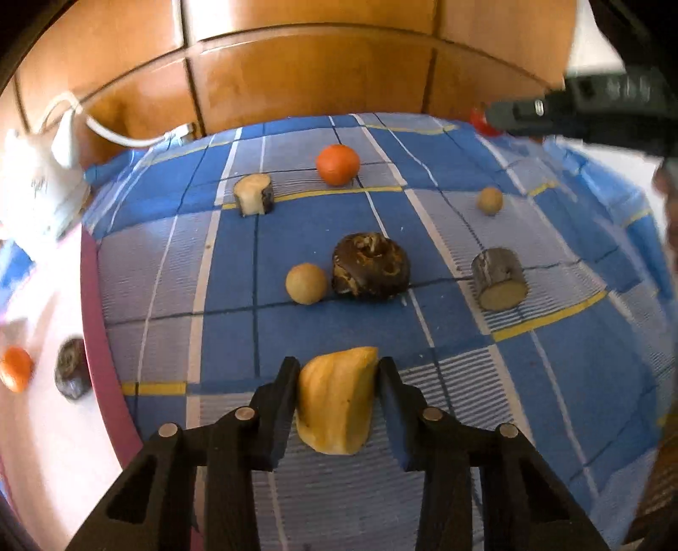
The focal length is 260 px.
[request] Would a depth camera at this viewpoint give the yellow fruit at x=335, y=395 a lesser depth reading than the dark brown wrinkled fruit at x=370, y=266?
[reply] Yes.
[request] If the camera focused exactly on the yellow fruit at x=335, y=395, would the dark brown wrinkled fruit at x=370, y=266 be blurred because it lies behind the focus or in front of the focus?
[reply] Behind the focus.
